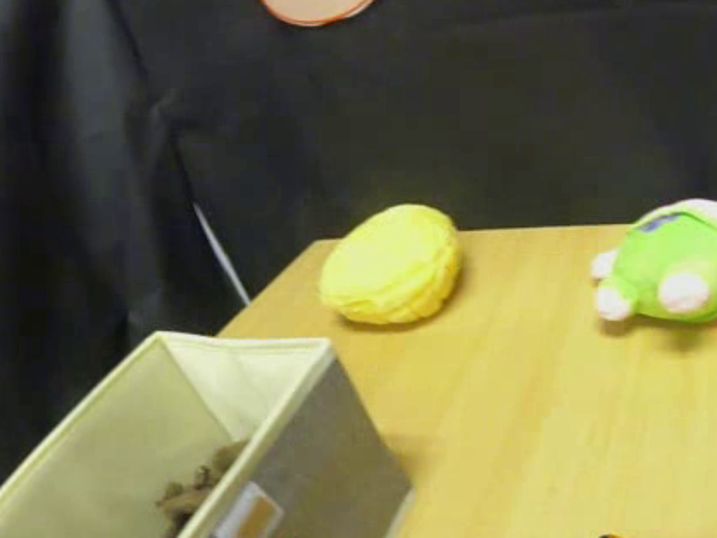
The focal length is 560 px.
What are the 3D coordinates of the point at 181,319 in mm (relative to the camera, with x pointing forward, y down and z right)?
(1121, 112, -365)

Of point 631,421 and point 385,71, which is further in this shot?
point 385,71

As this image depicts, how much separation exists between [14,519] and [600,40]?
0.829 m

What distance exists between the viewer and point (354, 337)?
0.632m

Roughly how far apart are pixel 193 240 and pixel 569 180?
0.763m

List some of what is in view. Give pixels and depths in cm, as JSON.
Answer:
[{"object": "open grey fabric storage box", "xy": [140, 485], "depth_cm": 37.5}, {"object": "yellow knitted ball", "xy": [392, 264], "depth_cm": 59.0}, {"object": "green plush toy", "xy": [683, 262], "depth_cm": 39.2}]

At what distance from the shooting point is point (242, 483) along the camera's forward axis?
26.1cm

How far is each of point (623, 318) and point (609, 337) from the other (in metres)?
0.031

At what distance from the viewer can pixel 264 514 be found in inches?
10.67

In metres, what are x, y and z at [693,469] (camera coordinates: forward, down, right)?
(0.320, 0.159, 0.231)

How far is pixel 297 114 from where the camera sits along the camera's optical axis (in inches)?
38.42

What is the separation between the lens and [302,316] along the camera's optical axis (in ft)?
2.369

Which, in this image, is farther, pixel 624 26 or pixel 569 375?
pixel 624 26

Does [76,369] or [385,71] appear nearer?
[385,71]

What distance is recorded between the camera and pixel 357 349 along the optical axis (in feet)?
2.001

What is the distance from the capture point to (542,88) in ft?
2.354

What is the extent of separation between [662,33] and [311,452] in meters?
0.673

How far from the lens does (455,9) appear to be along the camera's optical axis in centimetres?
72.0
